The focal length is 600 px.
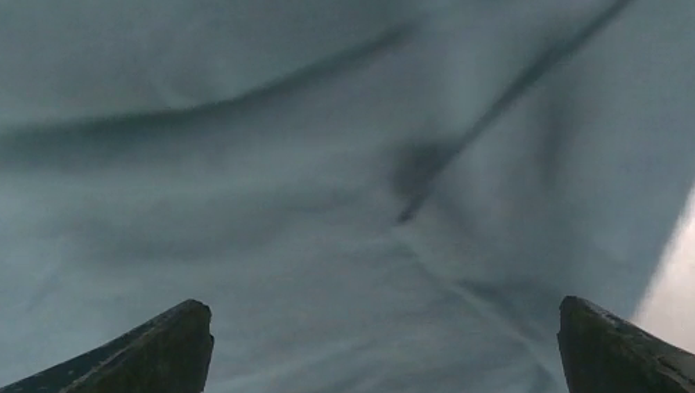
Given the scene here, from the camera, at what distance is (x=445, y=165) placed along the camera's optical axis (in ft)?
0.58

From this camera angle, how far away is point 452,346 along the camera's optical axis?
0.19 meters

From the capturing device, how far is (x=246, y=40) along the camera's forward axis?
178 millimetres

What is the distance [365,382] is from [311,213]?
6.3cm

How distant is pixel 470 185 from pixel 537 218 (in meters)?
0.02

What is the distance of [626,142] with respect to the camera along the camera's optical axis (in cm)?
16.5

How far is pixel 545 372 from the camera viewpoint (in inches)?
7.50

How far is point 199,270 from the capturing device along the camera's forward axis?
202 millimetres

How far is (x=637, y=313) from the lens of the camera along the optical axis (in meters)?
0.18

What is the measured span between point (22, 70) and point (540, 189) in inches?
6.38

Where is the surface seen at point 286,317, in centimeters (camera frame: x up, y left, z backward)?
(-4.1, 2.1, -20.2)

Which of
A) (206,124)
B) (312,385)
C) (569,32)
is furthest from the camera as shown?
(312,385)

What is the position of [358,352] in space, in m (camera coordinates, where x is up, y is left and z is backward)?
(-0.053, -0.004, -0.201)

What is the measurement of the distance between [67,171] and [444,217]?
0.403ft

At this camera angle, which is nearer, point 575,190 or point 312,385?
point 575,190

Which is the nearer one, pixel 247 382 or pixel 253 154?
pixel 253 154

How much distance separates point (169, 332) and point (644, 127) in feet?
0.44

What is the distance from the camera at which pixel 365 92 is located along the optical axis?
0.18 meters

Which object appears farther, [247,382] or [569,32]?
[247,382]

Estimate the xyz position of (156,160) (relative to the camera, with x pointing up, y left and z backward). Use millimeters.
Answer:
(11, 60, -194)

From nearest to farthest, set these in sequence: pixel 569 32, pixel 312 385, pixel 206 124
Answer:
pixel 569 32, pixel 206 124, pixel 312 385

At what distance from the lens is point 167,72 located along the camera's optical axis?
185mm

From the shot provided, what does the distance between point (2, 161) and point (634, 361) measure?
0.20 meters
